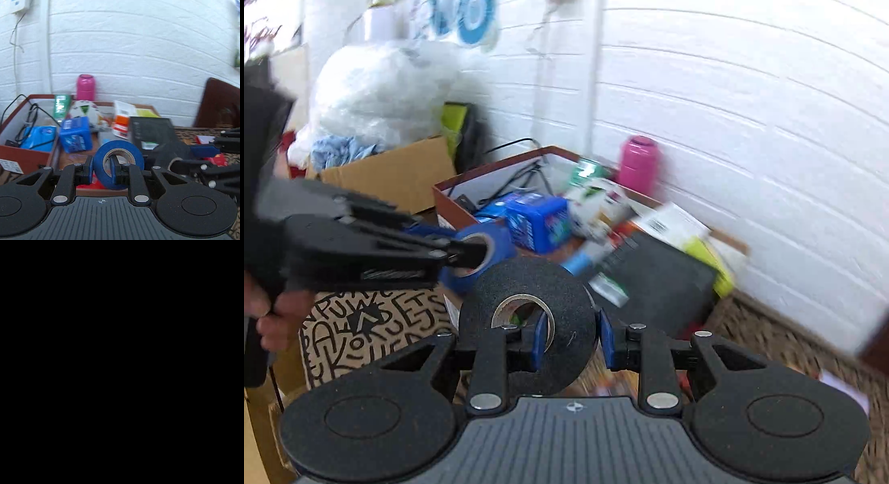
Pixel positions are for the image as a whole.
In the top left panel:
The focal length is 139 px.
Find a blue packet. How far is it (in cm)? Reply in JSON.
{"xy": [76, 134], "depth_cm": 25.5}
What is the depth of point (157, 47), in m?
0.406
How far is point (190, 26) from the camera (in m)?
0.338
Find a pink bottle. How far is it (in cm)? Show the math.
Pixel: (86, 90)
Edges: (75, 87), (95, 88)
Span in pixels = sqrt((95 - 75)^2 + (88 - 87)^2) = 20 px
Actual span: about 6.6 cm
Depth = focal length * actual span / span in pixels = 139 * 6.6 / 20 = 45.9 cm
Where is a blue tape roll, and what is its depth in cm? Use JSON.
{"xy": [134, 153], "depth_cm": 14.4}
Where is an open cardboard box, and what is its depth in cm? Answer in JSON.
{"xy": [21, 156], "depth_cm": 27.4}
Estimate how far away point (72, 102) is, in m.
0.425
